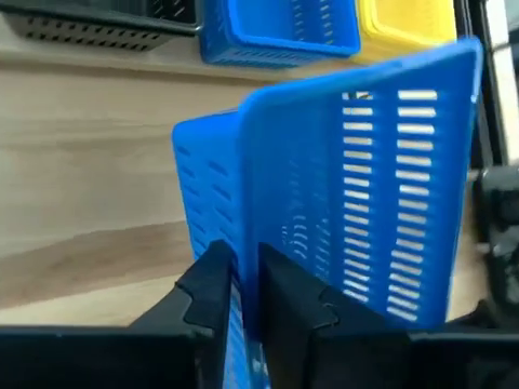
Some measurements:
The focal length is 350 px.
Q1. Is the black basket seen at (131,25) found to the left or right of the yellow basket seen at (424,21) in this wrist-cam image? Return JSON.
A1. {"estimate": "left"}

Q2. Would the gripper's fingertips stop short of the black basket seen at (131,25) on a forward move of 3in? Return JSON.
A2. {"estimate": true}

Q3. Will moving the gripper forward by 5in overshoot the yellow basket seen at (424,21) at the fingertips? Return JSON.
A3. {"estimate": false}

